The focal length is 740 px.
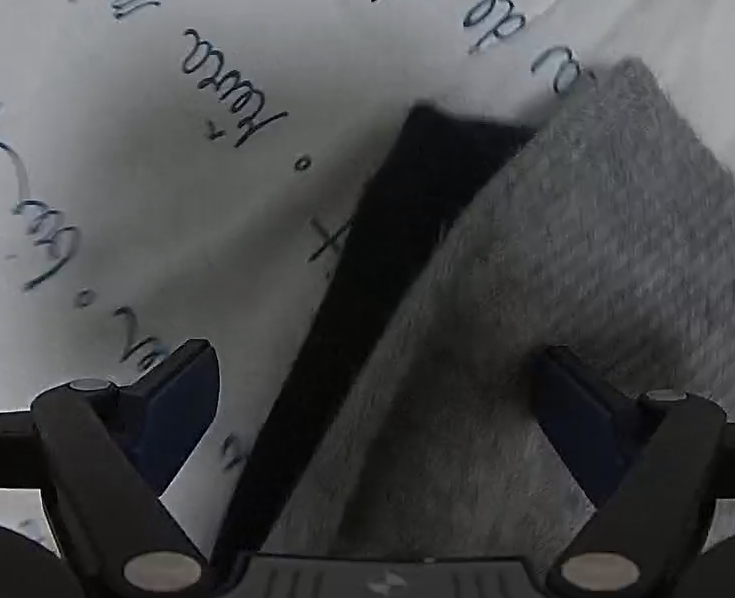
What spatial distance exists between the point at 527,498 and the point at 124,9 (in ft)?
0.623

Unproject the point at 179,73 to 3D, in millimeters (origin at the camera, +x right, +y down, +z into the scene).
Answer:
(-58, -68, 215)

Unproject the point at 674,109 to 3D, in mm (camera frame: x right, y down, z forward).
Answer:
(82, -48, 181)

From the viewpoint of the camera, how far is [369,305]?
18.4 cm

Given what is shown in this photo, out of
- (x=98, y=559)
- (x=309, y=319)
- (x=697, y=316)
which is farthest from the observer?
(x=309, y=319)

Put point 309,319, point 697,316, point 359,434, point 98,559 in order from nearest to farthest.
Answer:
point 98,559
point 359,434
point 697,316
point 309,319

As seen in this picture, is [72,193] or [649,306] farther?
[72,193]

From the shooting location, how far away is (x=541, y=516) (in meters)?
0.163

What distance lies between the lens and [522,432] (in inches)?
6.07

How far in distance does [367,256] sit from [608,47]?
0.300 ft

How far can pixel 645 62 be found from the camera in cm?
18.6

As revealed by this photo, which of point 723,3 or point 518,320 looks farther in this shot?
point 723,3

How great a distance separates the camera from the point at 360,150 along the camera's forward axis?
20.3cm

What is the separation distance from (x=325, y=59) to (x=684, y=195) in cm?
10.8

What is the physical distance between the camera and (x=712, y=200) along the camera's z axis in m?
0.174

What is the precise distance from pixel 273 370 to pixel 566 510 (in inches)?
3.28

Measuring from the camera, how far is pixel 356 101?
0.672ft

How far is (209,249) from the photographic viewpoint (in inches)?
8.11

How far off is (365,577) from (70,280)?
176mm

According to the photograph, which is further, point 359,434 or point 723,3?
point 723,3

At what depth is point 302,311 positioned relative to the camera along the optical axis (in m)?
0.199

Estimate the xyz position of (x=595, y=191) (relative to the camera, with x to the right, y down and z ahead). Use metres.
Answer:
(0.056, -0.025, 0.176)

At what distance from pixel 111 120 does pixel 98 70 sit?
0.063 ft
